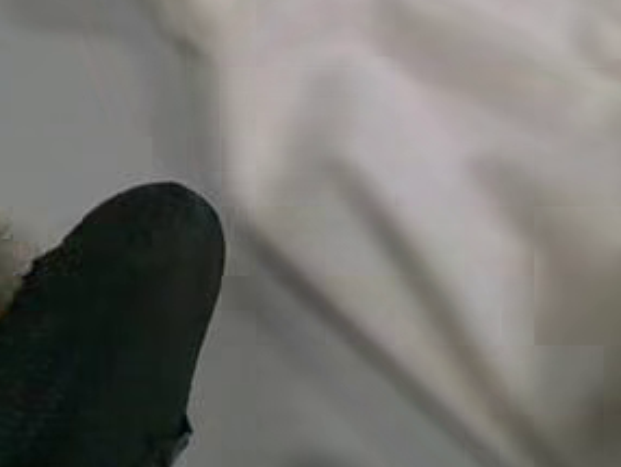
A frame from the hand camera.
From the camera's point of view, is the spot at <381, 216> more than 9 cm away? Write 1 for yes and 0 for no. 1
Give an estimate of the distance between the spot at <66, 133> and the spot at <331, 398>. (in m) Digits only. 0.084
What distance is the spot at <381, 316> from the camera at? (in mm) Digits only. 146
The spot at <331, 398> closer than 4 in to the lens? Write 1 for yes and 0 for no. 0
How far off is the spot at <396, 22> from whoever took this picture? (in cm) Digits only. 17.5
